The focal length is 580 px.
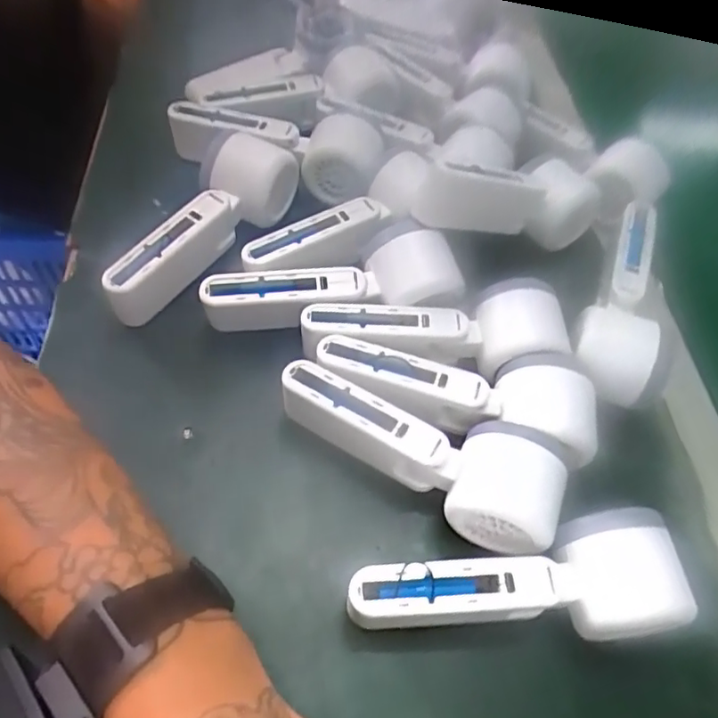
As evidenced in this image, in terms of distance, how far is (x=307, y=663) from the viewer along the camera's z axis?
0.287m

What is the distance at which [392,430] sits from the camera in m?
0.316

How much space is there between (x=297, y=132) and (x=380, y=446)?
0.242 meters

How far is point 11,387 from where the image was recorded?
0.897 feet

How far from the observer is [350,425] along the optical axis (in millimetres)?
321

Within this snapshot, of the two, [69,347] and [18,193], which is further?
[18,193]

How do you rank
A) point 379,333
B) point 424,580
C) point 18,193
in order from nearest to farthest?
point 424,580 → point 379,333 → point 18,193

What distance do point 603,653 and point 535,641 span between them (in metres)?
0.035

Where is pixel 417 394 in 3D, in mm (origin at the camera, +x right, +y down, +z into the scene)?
(33, 20, 333)

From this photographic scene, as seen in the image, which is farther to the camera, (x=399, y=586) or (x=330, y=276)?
(x=330, y=276)

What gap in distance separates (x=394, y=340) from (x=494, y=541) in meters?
0.127

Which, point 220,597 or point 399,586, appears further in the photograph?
point 399,586

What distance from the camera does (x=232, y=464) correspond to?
339 millimetres

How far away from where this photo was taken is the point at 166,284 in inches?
14.75

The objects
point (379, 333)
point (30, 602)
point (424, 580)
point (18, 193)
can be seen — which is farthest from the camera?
point (18, 193)

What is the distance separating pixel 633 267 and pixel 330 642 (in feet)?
0.988

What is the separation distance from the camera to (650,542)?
28.0 centimetres

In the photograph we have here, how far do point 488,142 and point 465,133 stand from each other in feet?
0.115

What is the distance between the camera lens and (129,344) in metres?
0.368

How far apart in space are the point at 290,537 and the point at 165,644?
0.115m

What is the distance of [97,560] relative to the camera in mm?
231

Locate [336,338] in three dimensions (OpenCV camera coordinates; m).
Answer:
(-0.014, -0.012, 0.348)

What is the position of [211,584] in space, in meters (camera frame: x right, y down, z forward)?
(-0.061, 0.094, 0.243)
